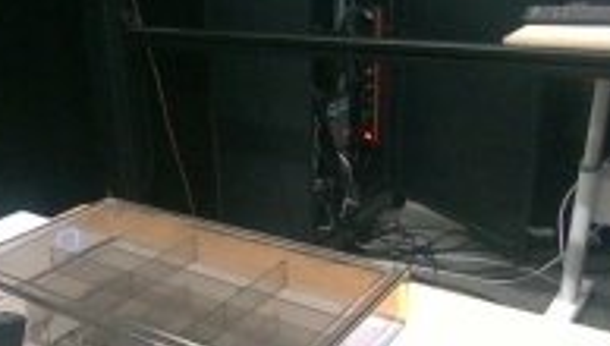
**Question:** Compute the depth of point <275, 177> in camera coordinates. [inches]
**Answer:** 70.5 in

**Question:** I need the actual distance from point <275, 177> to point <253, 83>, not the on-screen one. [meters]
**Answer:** 0.255 m

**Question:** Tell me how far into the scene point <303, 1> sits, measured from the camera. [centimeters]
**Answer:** 161.9 cm

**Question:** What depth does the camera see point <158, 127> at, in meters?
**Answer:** 1.685 m

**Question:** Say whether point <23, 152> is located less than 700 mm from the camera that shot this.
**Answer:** No

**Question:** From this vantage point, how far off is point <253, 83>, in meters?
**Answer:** 1.698 m

